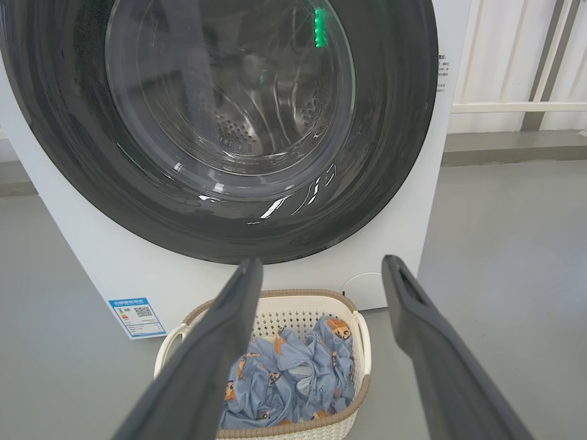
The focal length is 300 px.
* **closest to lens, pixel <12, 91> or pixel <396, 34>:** pixel <396, 34>
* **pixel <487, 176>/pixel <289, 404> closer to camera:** pixel <289, 404>
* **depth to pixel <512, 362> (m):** 0.515
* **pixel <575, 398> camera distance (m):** 0.447
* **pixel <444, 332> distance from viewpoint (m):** 0.070
